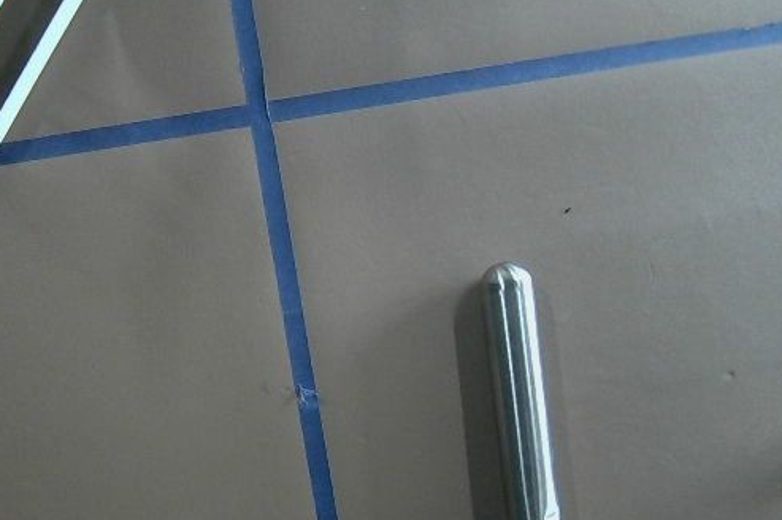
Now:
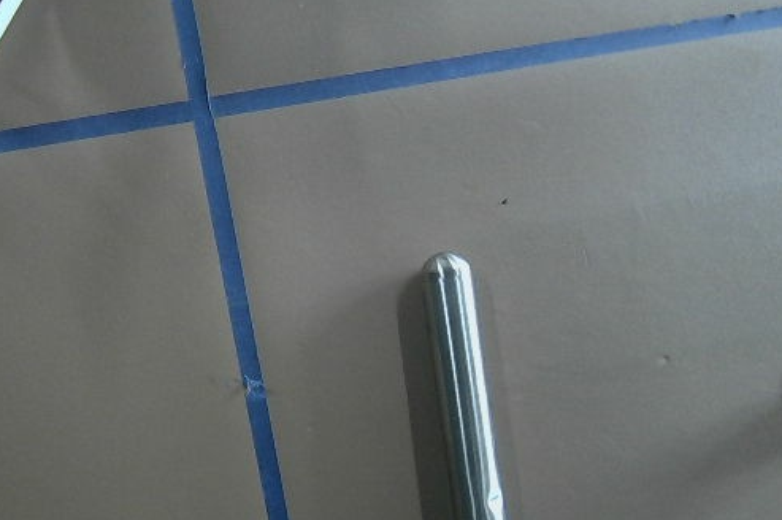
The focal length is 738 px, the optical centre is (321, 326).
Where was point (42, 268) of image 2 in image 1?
[97, 273]
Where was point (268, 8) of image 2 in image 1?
[329, 11]
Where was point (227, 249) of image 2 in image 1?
[283, 256]
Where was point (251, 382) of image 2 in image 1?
[304, 391]
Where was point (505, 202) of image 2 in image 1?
[568, 211]
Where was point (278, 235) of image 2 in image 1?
[334, 242]
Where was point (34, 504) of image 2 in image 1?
[86, 509]
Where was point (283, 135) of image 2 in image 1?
[341, 141]
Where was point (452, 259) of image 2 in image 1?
[513, 270]
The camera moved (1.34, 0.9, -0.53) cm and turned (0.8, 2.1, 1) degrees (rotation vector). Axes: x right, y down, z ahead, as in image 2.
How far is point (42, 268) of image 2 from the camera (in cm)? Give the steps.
Same point in image 1: (97, 273)
Lens distortion: small
With the camera's turn undone = (97, 273) rotated by (-0.8, -2.1, -1) degrees = (67, 287)
Shift in x = 67 - 42 = 25 px
Pixels from centre = 67 - 321 = -254 px
Depth = (focal length * move right - pixels from centre * move ahead) / shift = (738 * 1.34 - (-254) * (-0.53)) / 25 = (988.92 - 134.62) / 25 = 854.3 / 25 = 34.2 cm
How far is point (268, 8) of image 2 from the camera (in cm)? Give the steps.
Same point in image 1: (329, 11)
Lens distortion: small
With the camera's turn undone = (329, 11) rotated by (-0.8, -2.1, -1) degrees = (297, 23)
Shift in x = 297 - 268 = 29 px
Pixels from centre = 297 - 321 = -24 px
Depth = (focal length * move right - pixels from centre * move ahead) / shift = (738 * 1.34 - (-24) * (-0.53)) / 29 = (988.92 - 12.72) / 29 = 976.2 / 29 = 33.7 cm
